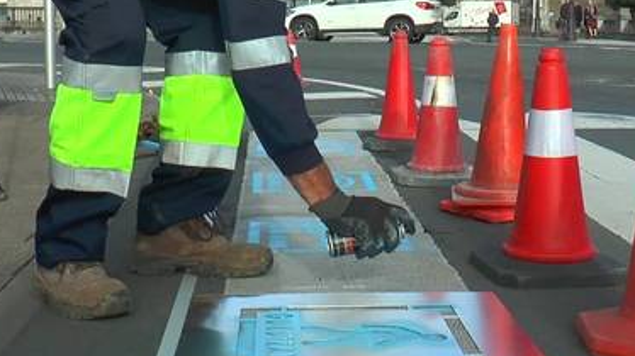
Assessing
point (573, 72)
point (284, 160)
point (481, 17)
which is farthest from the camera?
point (481, 17)

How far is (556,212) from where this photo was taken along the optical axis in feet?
13.2

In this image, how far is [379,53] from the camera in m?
20.1

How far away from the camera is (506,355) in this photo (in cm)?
306

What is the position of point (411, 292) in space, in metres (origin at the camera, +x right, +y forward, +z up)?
(0.32, 3.72, -0.39)

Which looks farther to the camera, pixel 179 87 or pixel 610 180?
pixel 610 180

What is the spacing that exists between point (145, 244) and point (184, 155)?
42 cm

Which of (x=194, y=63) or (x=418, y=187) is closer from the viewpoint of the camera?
(x=194, y=63)

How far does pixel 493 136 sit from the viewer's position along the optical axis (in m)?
5.08

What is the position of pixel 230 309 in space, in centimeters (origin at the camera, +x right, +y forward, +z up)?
(-28, 352, -42)

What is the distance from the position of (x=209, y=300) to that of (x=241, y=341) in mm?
445

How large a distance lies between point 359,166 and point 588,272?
2.65 metres

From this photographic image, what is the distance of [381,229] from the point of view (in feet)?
9.77

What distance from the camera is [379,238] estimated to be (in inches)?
117

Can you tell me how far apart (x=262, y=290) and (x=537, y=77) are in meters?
1.38

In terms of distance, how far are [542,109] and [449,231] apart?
859 millimetres

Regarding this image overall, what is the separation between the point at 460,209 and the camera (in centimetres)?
504

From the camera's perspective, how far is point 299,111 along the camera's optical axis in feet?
9.94

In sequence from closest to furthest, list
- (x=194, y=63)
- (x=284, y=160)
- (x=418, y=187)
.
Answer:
(x=284, y=160) < (x=194, y=63) < (x=418, y=187)

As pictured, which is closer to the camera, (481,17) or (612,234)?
(612,234)

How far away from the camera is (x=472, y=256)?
13.6ft

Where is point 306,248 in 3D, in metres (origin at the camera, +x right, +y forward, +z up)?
(-0.04, 4.40, -0.29)

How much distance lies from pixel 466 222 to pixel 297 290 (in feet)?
4.65
